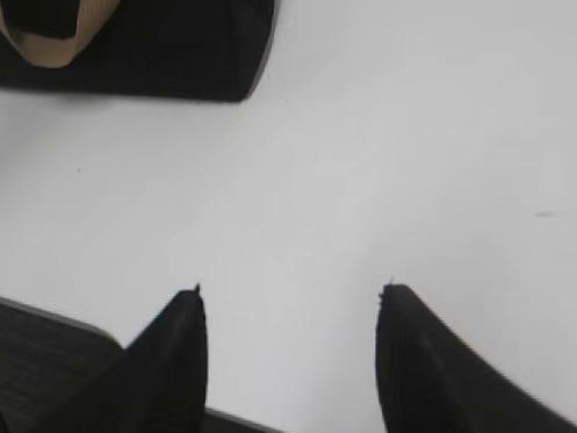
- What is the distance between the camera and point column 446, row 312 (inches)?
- 13.2 inches
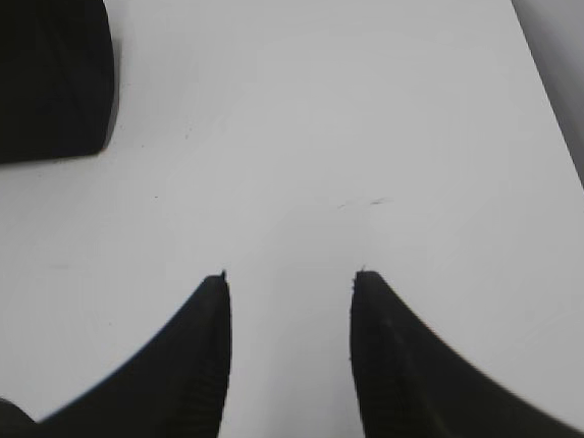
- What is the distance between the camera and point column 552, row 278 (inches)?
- 13.8 inches
